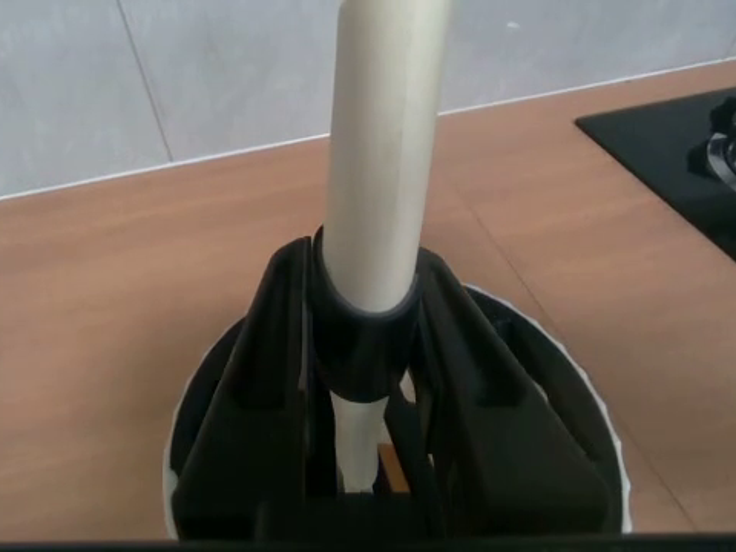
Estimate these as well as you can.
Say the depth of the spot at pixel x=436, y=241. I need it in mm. 522
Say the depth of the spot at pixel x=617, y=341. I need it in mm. 455
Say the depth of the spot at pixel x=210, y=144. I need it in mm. 596
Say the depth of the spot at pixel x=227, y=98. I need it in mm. 564
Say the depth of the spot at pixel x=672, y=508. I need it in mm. 361
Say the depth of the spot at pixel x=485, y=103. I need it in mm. 692
